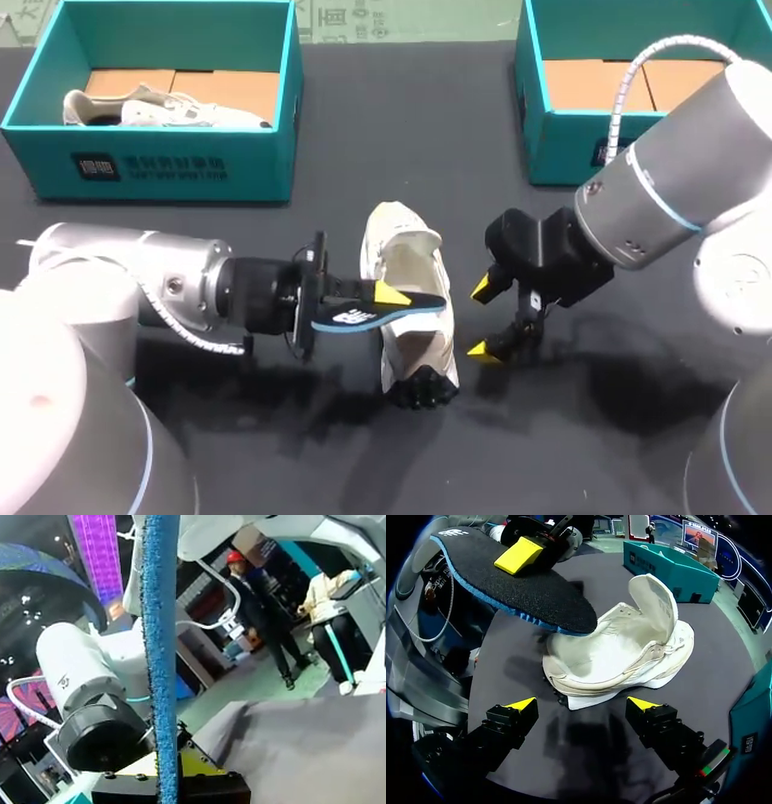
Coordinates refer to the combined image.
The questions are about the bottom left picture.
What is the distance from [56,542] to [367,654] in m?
5.756

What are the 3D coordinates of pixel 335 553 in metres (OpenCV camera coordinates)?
(0.724, -0.539, 0.911)

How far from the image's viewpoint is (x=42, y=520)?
3258mm

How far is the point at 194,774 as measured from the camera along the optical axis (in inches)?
3.43

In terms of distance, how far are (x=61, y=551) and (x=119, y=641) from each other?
5441mm

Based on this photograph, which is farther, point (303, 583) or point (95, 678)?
point (303, 583)

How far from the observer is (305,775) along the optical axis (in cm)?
27.1

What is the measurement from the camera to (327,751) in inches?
10.98

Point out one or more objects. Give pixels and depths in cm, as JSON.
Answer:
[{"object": "insole", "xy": [163, 626], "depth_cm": 5.9}]

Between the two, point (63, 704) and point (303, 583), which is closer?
point (63, 704)

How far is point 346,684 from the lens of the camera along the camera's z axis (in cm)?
157.1

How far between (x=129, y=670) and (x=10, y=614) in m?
5.780

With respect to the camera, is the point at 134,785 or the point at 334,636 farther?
the point at 334,636

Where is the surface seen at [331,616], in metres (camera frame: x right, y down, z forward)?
(1.133, -0.357, 1.605)

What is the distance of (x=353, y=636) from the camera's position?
1548 millimetres

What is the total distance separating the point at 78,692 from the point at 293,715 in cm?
41.7

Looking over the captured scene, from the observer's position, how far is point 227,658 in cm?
589.5

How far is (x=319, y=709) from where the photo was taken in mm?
388
